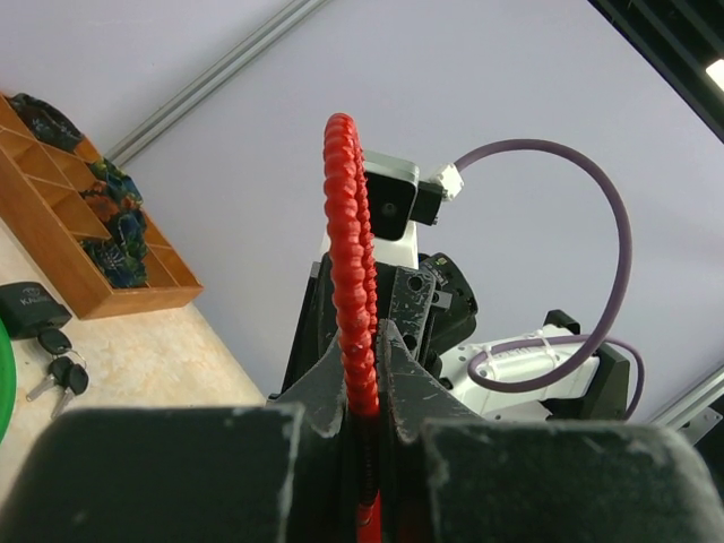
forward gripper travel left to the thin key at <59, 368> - 10.8 centimeters.
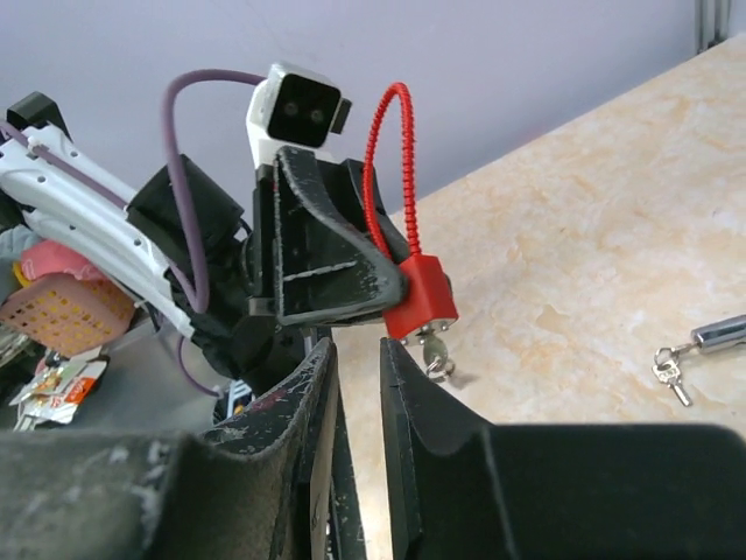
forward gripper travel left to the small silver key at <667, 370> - 10.8 centimeters.
